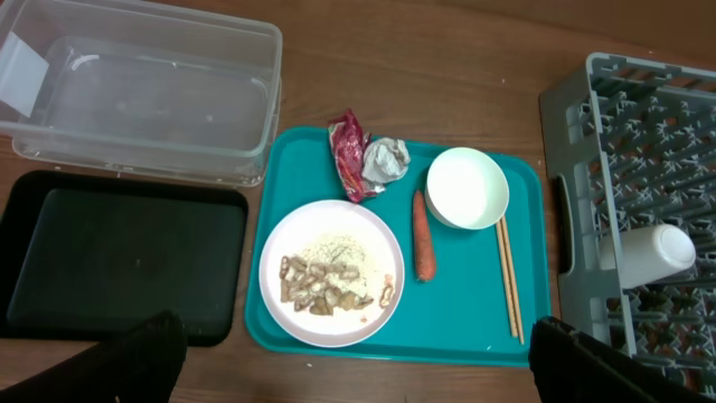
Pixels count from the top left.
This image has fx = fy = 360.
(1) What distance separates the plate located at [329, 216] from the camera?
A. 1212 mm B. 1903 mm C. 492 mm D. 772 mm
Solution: C. 492 mm
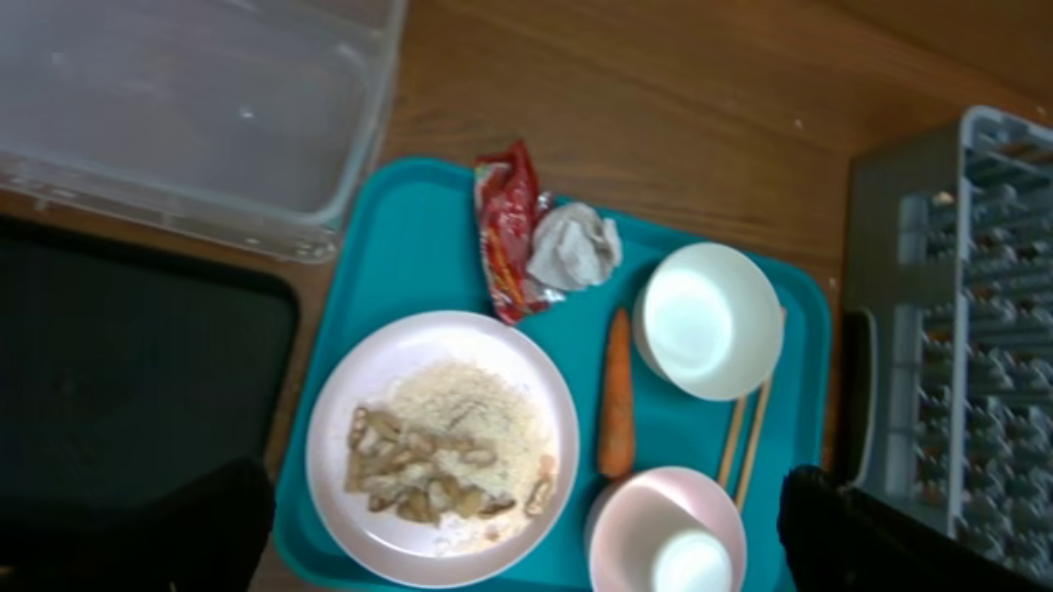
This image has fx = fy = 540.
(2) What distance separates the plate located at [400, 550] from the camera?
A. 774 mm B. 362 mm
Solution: B. 362 mm
